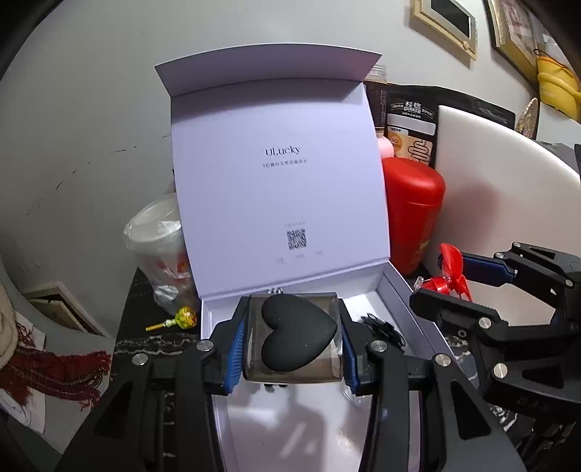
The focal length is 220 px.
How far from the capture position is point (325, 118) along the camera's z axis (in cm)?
21.0

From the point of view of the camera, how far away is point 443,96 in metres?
0.215

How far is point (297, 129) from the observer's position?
0.207m

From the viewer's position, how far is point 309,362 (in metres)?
0.081

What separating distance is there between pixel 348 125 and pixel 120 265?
570mm

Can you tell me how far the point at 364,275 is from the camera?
10.13 inches

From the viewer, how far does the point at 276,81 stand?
0.638 feet

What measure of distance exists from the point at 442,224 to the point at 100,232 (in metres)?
0.668

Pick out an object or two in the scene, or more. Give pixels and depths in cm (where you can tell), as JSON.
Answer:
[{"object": "lollipop", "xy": [182, 318], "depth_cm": 24.3}, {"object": "lid", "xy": [279, 181], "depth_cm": 21.4}, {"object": "white board", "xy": [508, 202]}, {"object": "open white gift box", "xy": [400, 291], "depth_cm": 23.4}, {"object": "red canister", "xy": [414, 210], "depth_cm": 22.7}, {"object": "black bag", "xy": [410, 127], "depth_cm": 27.7}]

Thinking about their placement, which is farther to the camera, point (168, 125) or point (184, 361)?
point (168, 125)

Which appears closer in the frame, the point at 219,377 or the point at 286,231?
the point at 219,377

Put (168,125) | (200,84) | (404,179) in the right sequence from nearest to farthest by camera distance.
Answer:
(200,84)
(404,179)
(168,125)

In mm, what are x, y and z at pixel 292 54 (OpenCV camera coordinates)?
(3, -184, 156)

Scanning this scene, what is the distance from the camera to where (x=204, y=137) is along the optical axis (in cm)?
19.3

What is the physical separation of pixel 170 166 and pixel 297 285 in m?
0.311

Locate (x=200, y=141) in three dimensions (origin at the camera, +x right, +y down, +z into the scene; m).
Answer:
(-0.089, -0.104, 0.193)

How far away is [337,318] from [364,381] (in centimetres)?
3.5

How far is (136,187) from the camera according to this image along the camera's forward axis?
35.1 centimetres
